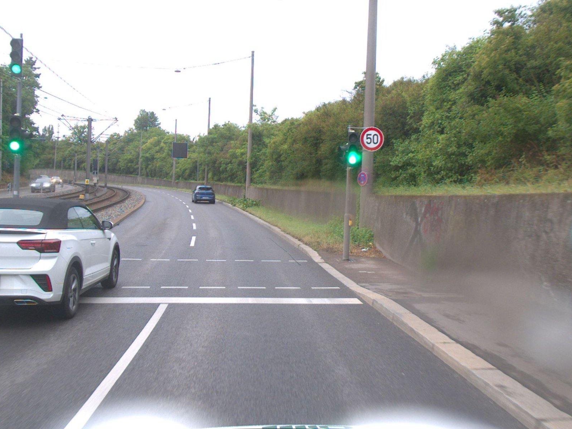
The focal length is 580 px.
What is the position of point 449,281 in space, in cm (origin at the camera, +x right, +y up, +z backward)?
(316, -123, -1120)

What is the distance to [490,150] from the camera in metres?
13.2

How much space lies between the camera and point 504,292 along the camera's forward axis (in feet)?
29.5

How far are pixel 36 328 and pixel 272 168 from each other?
35210 mm

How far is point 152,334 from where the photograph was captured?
6.78 metres

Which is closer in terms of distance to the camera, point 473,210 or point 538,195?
point 538,195

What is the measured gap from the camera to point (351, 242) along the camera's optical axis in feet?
54.6

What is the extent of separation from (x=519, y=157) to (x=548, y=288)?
217 inches

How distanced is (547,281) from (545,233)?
65 cm

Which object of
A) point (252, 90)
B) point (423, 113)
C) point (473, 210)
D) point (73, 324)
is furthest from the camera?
point (252, 90)

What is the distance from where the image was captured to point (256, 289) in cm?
1014

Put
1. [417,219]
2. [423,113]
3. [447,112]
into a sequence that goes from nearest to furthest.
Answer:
1. [417,219]
2. [447,112]
3. [423,113]

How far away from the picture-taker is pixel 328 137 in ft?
79.0

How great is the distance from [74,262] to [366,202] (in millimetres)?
12032

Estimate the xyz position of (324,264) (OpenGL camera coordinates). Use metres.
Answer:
(0.94, -1.17, -14.14)

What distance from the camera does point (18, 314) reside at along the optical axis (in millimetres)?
6157

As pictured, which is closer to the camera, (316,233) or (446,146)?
(446,146)

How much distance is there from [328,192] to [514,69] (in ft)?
34.2

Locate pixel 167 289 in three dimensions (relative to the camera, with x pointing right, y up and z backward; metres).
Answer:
(-2.09, -1.25, -10.15)

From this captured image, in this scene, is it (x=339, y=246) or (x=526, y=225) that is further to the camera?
(x=339, y=246)

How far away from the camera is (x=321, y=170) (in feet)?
93.4

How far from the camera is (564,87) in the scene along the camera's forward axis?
9544 mm

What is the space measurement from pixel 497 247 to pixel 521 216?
2.65ft
